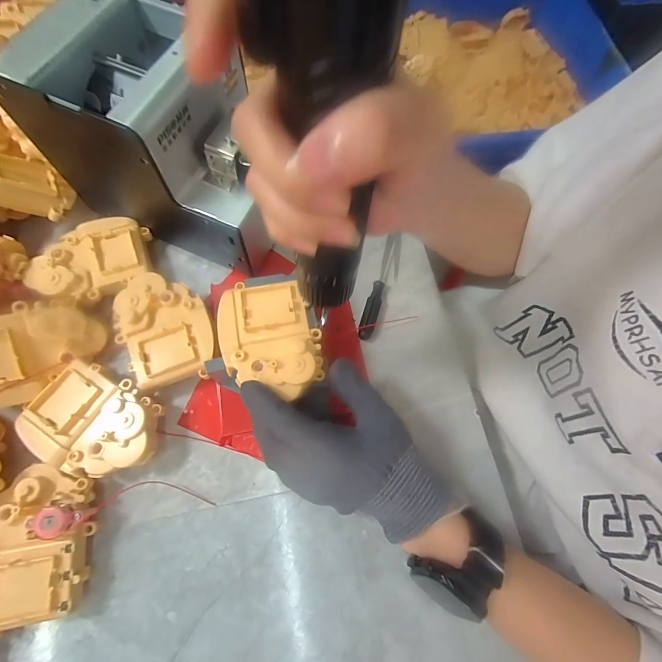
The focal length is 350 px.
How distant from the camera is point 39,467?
0.837 ft

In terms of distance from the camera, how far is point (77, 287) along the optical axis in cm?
30.1

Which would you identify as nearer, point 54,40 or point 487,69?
point 54,40

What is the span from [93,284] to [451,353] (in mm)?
328

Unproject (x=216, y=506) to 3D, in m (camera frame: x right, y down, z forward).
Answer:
(-0.091, 0.138, 0.277)

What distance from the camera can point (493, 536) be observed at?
244 mm

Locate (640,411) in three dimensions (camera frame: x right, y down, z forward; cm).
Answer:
(17.9, 4.6, 20.2)

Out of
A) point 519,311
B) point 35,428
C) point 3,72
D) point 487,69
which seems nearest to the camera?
point 3,72

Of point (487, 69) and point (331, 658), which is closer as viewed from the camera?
point (331, 658)

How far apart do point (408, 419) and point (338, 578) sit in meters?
0.132

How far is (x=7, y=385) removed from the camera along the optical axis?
26.7 centimetres

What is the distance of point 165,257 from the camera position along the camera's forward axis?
35.1cm

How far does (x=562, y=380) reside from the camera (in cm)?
26.7

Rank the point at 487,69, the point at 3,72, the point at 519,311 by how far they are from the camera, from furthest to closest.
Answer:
the point at 487,69, the point at 519,311, the point at 3,72

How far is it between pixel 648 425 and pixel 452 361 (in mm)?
148

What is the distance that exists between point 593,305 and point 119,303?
0.363 meters

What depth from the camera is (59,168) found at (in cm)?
31.0

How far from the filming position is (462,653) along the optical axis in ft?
0.812

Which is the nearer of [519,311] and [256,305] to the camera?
[256,305]

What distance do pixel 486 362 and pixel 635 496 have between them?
0.514 feet

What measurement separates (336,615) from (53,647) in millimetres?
198

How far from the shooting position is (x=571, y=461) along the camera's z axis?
0.859ft

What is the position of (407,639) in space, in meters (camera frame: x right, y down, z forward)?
(0.055, 0.221, 0.251)
